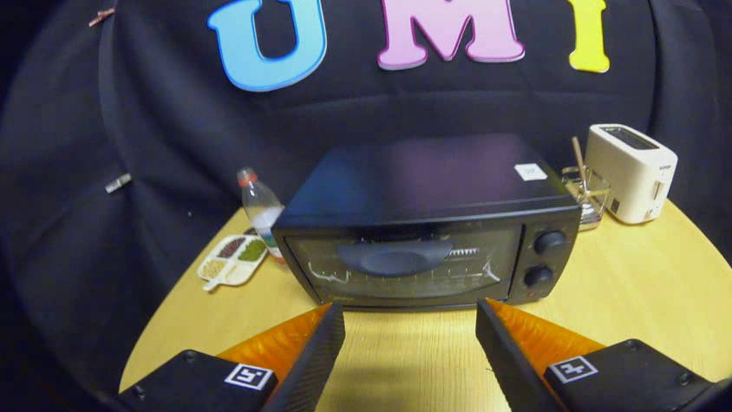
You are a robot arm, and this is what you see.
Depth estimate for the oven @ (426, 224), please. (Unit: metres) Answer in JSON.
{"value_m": 0.25}

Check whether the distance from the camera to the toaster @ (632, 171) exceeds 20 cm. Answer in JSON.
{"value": true}

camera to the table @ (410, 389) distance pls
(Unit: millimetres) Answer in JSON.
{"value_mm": 266}

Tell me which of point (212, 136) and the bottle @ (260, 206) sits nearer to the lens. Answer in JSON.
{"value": "bottle @ (260, 206)"}

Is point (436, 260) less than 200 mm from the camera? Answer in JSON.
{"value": false}

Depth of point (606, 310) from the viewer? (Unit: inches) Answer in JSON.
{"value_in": 10}

